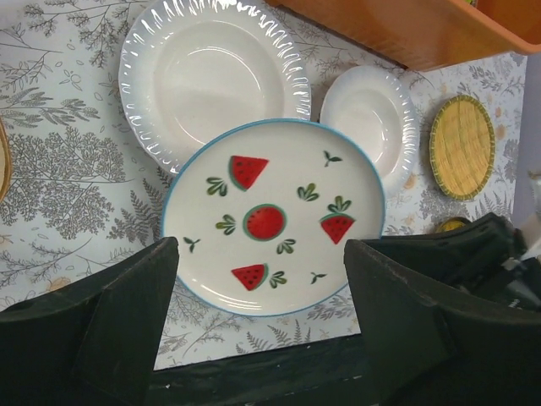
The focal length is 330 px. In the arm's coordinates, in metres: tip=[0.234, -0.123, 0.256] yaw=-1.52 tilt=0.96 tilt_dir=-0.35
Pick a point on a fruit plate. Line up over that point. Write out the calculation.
Fruit plate: pixel (264, 209)
Spot straight below the gripper: (173, 223)
Error right in the image: about 0.078 m
Error up in the image: about 0.012 m
Image right, in the arm's axes = (cos(yaw), sin(yaw)) = (cos(-1.52), sin(-1.52)) = (0.051, -0.999)
Image up, in the arm's axes = (-sin(yaw), cos(yaw)) = (0.999, 0.051)
Move = error right * image right + error up * image up = 0.078 * (0.051, -0.999) + 0.012 * (0.999, 0.051) = (0.016, -0.077) m
Target = tip + move = (0.234, -0.123) + (0.016, -0.077) = (0.250, -0.200) m
Length of the move = sqrt(0.016^2 + (-0.077)^2) = 0.079 m
Lined up already (within 0.02 m)? 0.079 >= 0.02, so no
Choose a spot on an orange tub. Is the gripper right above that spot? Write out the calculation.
Orange tub: pixel (425, 34)
Spot straight below the gripper: (173, 223)
Error right in the image: about 0.281 m
Error up in the image: about 0.216 m
Image right, in the arm's axes = (cos(yaw), sin(yaw)) = (cos(-1.52), sin(-1.52)) = (0.051, -0.999)
Image up, in the arm's axes = (-sin(yaw), cos(yaw)) = (0.999, 0.051)
Move = error right * image right + error up * image up = 0.281 * (0.051, -0.999) + 0.216 * (0.999, 0.051) = (0.230, -0.270) m
Target = tip + move = (0.234, -0.123) + (0.230, -0.270) = (0.464, -0.393) m
Length of the move = sqrt(0.230^2 + (-0.270)^2) = 0.355 m
Lined up (within 0.02 m)? 0.355 >= 0.02, so no
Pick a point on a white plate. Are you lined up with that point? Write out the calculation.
White plate: pixel (211, 67)
Spot straight below the gripper: (173, 223)
Error right in the image: about 0.057 m
Error up in the image: about 0.166 m
Image right, in the arm's axes = (cos(yaw), sin(yaw)) = (cos(-1.52), sin(-1.52)) = (0.051, -0.999)
Image up, in the arm's axes = (-sin(yaw), cos(yaw)) = (0.999, 0.051)
Move = error right * image right + error up * image up = 0.057 * (0.051, -0.999) + 0.166 * (0.999, 0.051) = (0.169, -0.048) m
Target = tip + move = (0.234, -0.123) + (0.169, -0.048) = (0.403, -0.171) m
Length of the move = sqrt(0.169^2 + (-0.048)^2) = 0.176 m
Lined up (within 0.02 m)? 0.176 >= 0.02, so no
